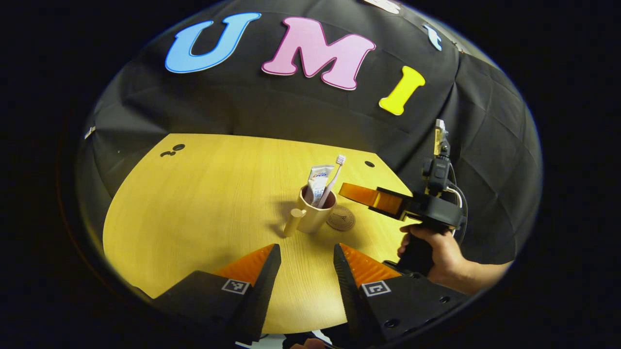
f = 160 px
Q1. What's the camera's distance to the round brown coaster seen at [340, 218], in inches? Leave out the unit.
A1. 15.6

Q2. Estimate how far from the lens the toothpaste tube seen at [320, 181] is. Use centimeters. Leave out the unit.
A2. 31.0

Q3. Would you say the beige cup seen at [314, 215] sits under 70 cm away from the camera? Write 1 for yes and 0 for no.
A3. 1

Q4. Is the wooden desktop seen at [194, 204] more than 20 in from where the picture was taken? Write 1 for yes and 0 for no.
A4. 0

